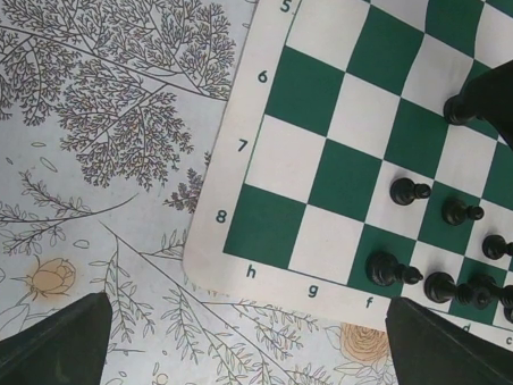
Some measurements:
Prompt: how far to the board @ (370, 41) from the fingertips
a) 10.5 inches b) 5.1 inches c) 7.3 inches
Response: c

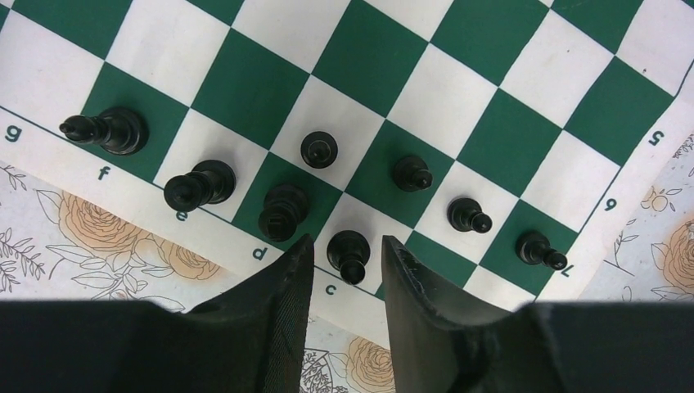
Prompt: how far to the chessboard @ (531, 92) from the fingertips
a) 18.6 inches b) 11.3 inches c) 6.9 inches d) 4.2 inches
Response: d

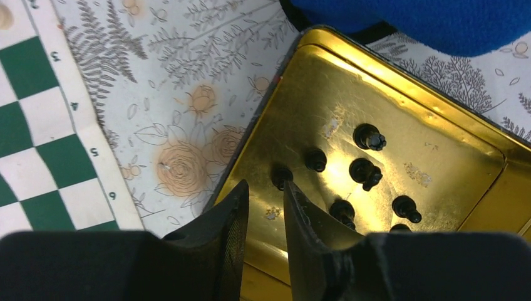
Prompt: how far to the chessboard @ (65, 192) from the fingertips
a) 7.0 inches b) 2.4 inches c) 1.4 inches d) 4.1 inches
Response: a

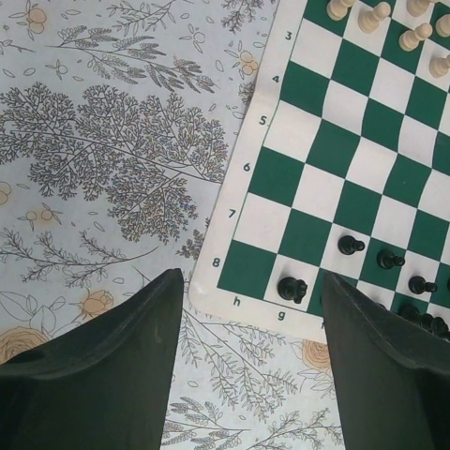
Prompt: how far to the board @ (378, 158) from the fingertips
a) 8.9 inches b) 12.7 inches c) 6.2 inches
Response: a

